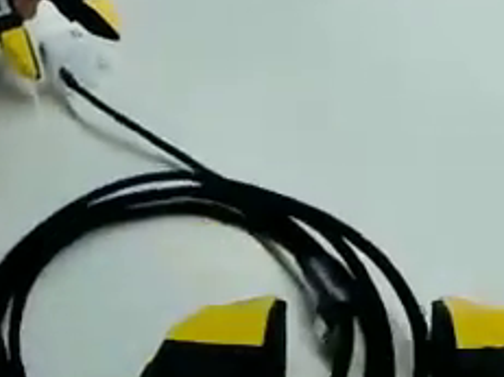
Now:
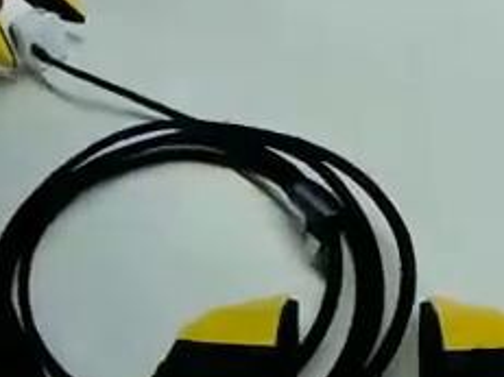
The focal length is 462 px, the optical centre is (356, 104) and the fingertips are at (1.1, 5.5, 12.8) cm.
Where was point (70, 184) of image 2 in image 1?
[79, 222]
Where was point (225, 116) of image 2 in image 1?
[249, 175]
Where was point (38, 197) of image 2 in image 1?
[47, 227]
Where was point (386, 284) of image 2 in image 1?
out of view
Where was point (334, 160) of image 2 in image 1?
[356, 238]
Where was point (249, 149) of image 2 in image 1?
[269, 215]
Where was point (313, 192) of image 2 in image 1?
[328, 271]
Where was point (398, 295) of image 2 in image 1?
out of view
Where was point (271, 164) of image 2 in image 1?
[289, 233]
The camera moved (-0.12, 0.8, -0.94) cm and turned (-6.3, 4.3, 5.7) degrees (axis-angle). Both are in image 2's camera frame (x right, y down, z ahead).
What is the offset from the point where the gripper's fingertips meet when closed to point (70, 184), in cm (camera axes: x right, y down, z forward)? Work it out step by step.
Same point in image 1: (79, 222)
Lens distortion: too large to triangulate
Depth by eye ≈ 17.4 cm
Right of the camera ≈ -12.6 cm
Down from the camera ≈ 3.5 cm
Offset = (right, down, depth) - fingertips = (-12.6, 3.5, 17.4) - (1.1, 5.5, 12.8) = (-13.7, -2.0, 4.6) cm
Between the fingers? no
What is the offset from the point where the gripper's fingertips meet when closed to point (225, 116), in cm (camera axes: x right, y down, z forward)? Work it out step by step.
Same point in image 1: (249, 175)
Lens distortion: too large to triangulate
Depth by eye ≈ 22.2 cm
Right of the camera = (x - centre x) * depth / focal length = (225 - 356) * 22.2 / 462 = -6.3 cm
Down from the camera = (y - centre y) * depth / focal length = (116 - 104) * 22.2 / 462 = 0.6 cm
Offset = (right, down, depth) - fingertips = (-6.3, 0.6, 22.2) - (1.1, 5.5, 12.8) = (-7.4, -4.9, 9.4) cm
Between the fingers? no
